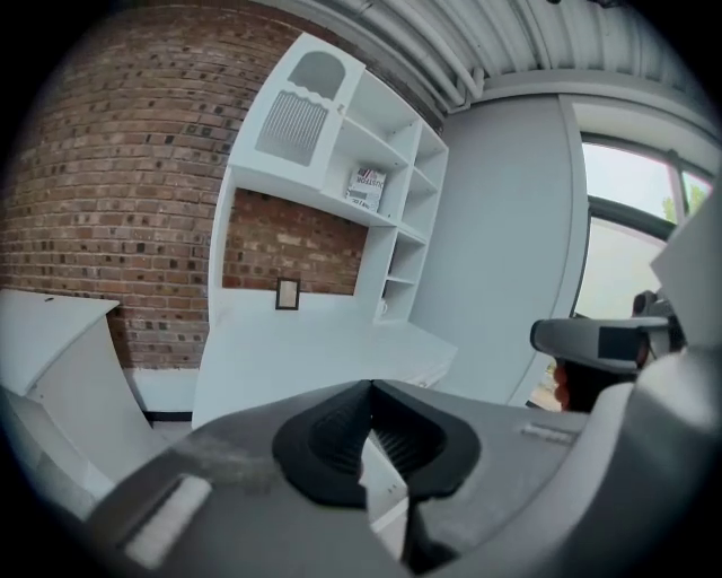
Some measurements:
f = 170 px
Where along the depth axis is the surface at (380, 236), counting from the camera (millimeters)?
856
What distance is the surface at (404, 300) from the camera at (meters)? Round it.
1.04
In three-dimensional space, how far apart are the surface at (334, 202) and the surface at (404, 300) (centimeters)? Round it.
69
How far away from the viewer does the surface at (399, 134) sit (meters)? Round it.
0.74
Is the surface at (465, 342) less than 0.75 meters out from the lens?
No
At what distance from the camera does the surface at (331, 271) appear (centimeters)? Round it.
97
